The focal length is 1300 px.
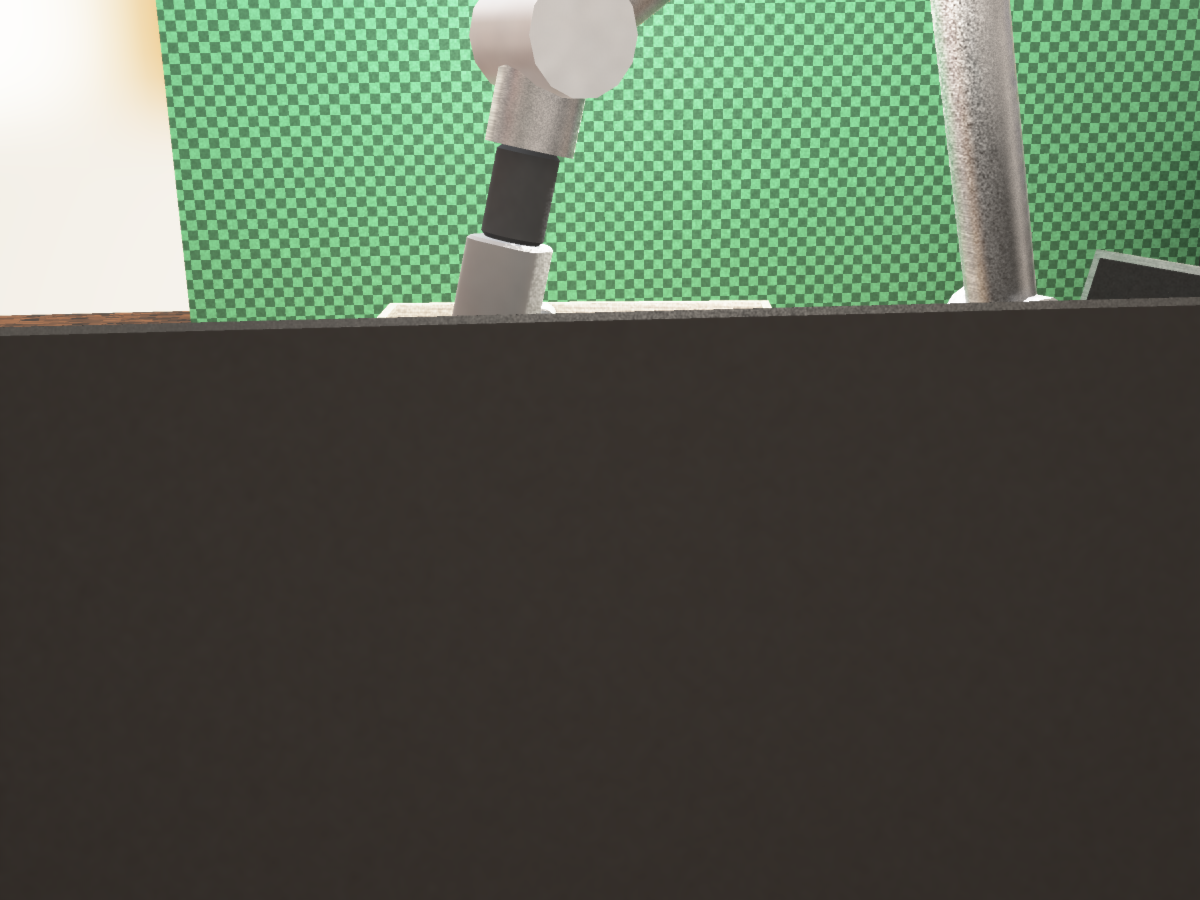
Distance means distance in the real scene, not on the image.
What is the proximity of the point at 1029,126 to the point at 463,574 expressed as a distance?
1255 millimetres

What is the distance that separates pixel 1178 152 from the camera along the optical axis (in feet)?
5.470

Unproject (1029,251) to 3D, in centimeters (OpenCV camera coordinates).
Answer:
(34.7, -16.0, 104.7)

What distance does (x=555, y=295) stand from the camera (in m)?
1.669

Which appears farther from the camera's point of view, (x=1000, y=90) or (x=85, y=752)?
(x=1000, y=90)

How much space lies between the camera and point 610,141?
161.5 centimetres

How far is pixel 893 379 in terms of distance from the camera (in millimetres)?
642

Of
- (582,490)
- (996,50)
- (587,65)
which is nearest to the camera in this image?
(582,490)

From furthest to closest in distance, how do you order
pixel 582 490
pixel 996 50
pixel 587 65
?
pixel 996 50 > pixel 587 65 > pixel 582 490

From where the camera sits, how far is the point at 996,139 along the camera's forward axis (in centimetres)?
99.9

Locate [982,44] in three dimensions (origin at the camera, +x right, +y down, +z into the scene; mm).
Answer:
(286, -303, 968)

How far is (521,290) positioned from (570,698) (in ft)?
0.857

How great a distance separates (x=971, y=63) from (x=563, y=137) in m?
0.367

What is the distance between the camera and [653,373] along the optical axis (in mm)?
633

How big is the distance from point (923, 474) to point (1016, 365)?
71 millimetres

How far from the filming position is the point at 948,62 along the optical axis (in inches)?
38.89

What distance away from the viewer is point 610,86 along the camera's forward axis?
78.3 centimetres

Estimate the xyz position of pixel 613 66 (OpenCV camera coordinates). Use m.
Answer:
(0.008, -0.231, 0.780)

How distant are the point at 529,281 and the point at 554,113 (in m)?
0.102

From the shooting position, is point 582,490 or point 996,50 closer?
point 582,490

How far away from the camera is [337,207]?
161.7 centimetres

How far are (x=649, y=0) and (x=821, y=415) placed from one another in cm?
31.3

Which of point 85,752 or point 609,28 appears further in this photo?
point 609,28
